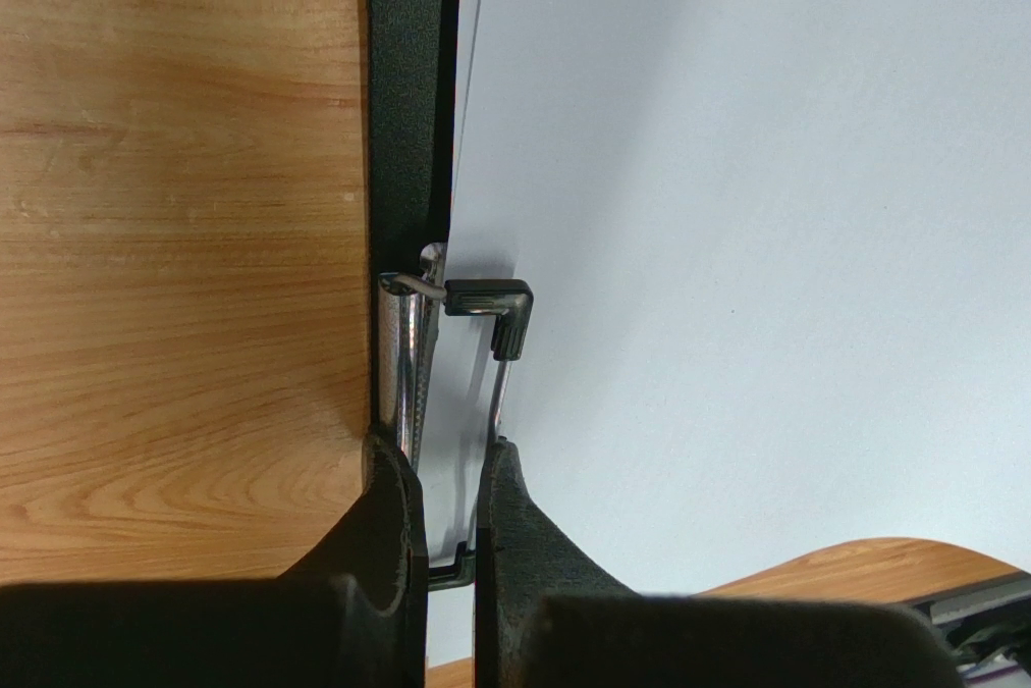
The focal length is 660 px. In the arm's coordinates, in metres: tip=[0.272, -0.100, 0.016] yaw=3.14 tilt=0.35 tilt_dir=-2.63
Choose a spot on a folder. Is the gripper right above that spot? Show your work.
Folder: pixel (408, 122)
Going straight down, the gripper lands at: (442, 424)
Error right in the picture ≈ -0.006 m
Error up in the picture ≈ 0.072 m
Picture right, in the arm's axes = (cos(yaw), sin(yaw)) = (cos(3.14), sin(3.14)) = (-1.000, 0.002)
Picture up, in the arm's axes = (-sin(yaw), cos(yaw)) = (-0.002, -1.000)
Move = error right × picture right + error up × picture up = -0.006 × (-1.000, 0.002) + 0.072 × (-0.002, -1.000) = (0.006, -0.072) m
New position = tip + move = (0.272, -0.100) + (0.006, -0.072) = (0.278, -0.172) m
Distance to move = √(0.006² + (-0.072)²) = 0.072 m
Lined up (within 0.02 m)? 0.072 ≥ 0.02, so no
